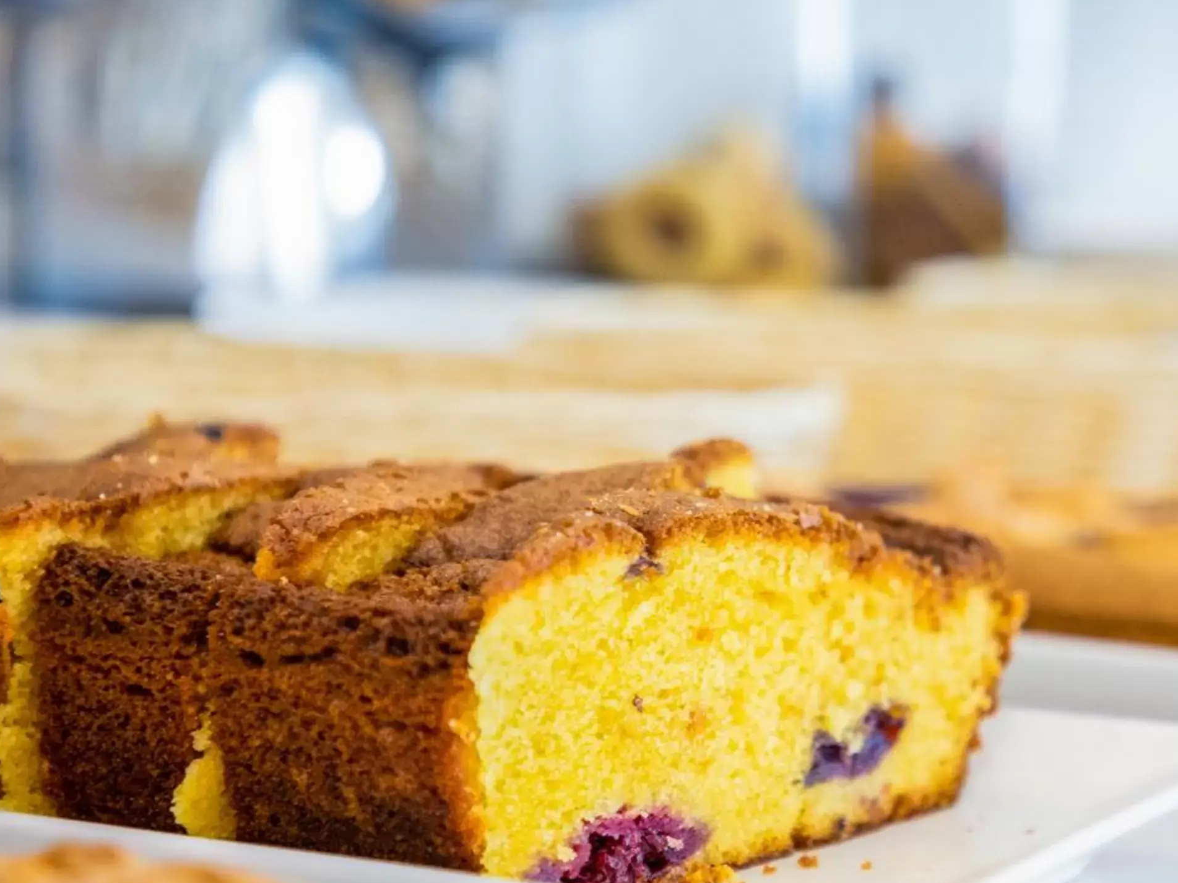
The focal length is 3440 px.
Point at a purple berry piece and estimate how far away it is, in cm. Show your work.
Pixel: (626, 850)
Edge pixels: (530, 876), (708, 830)
Size in the image = √((708 − 530)² + (876 − 830)²) = 184 px
Physical size ≈ 2.8 cm
Depth = focal length × physical size ÷ size in the image = 3440 × 2.8 ÷ 184 = 52.3 cm
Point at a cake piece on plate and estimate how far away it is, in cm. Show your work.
Pixel: (610, 681)
Edge pixels: (214, 720), (1005, 648)
Size in the image = √((1005 − 214)² + (720 − 648)²) = 794 px
Physical size ≈ 12.0 cm
Depth = focal length × physical size ÷ size in the image = 3440 × 12.0 ÷ 794 = 52.0 cm
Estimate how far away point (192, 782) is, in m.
0.521
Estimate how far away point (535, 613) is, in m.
0.501
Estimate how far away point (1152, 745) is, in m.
0.591
